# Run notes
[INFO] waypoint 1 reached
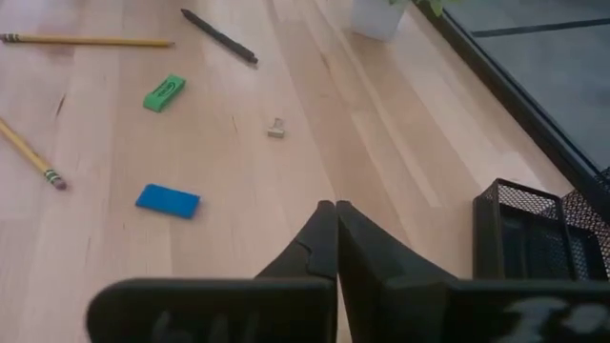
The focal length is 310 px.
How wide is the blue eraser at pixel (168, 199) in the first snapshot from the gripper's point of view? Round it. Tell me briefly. Something like 0.02m.
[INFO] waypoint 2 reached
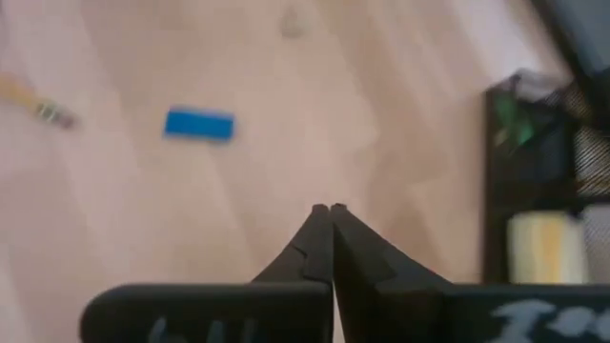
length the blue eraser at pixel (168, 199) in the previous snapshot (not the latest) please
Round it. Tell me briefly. Around 0.05m long.
